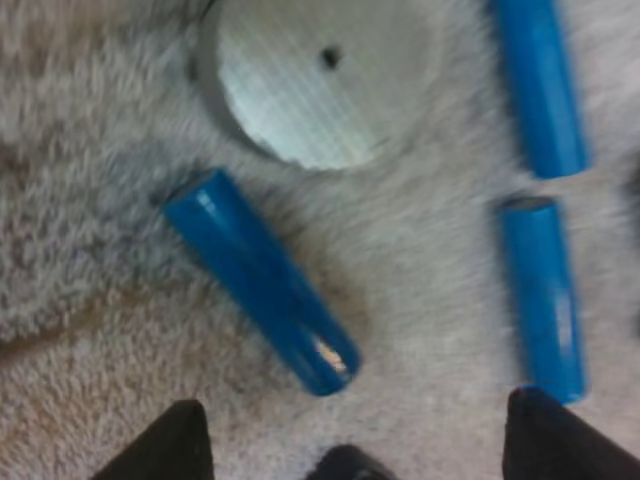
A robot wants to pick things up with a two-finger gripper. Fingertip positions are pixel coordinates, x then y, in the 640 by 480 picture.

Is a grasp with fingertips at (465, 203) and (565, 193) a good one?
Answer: No

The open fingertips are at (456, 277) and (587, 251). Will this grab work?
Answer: Yes

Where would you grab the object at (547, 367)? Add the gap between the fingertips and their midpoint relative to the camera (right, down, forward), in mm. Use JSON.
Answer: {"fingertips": [[481, 318], [576, 279]], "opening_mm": 38, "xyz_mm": [63, 15, 194]}

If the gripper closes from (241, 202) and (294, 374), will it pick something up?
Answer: No

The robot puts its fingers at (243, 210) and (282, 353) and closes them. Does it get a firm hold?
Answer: No

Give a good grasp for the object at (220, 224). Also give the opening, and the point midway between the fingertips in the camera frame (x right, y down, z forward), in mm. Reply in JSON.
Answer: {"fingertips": [[201, 335], [321, 236]], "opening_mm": 40, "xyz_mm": [-18, 9, 158]}

